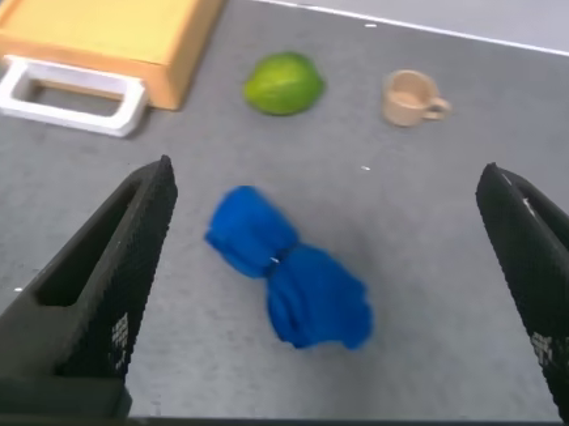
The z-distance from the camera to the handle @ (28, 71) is 17.7 in.
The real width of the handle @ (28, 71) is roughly 2.5 in.
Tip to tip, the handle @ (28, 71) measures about 6.0 in.
